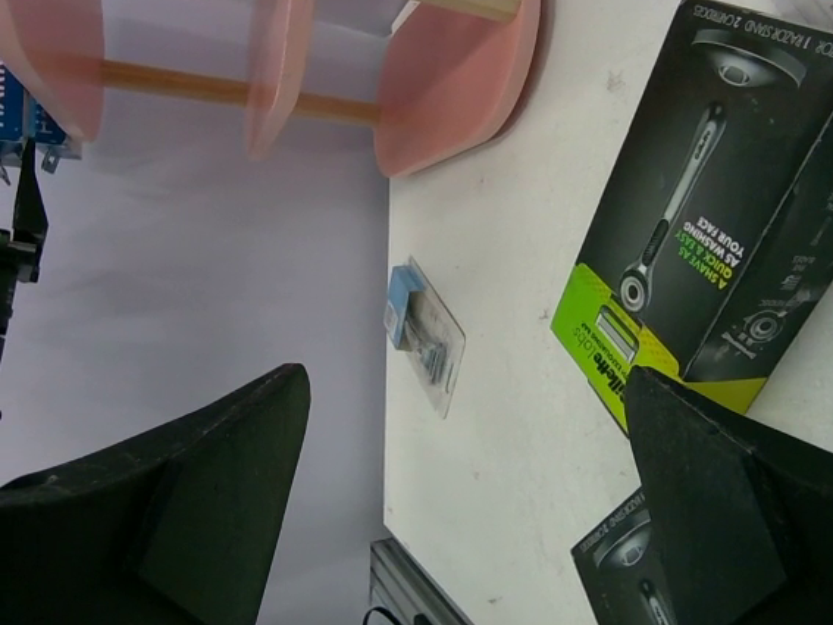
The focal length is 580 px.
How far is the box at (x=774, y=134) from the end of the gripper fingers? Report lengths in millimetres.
approx 149 mm
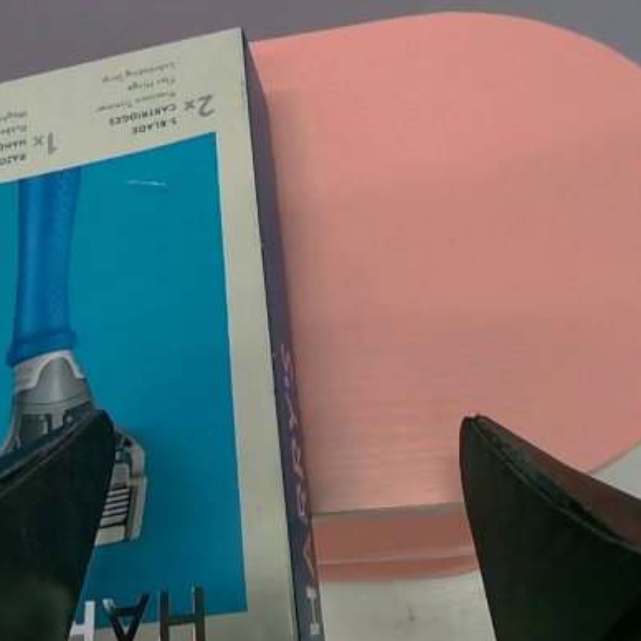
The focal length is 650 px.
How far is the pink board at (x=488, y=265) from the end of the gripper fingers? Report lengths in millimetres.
approx 86 mm
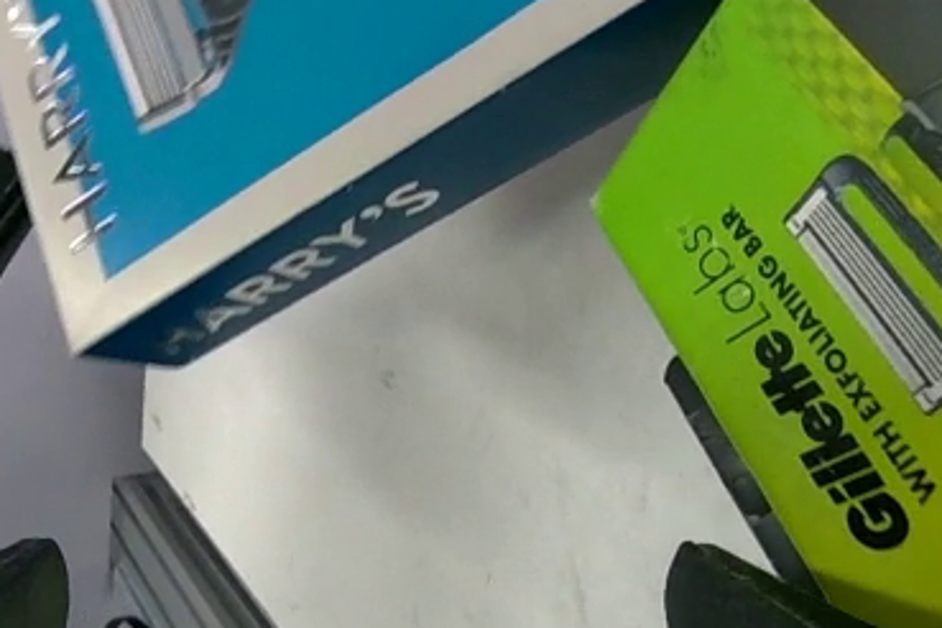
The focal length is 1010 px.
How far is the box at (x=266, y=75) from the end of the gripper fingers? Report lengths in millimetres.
approx 95 mm
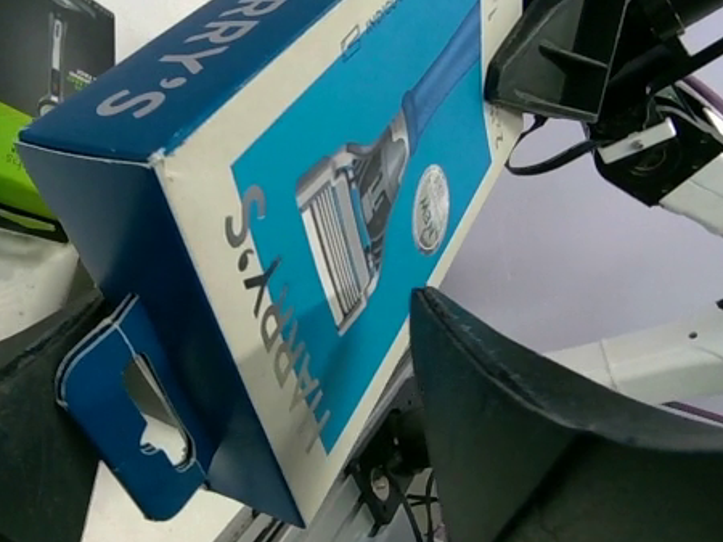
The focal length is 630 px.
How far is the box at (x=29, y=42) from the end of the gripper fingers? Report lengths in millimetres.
approx 330 mm
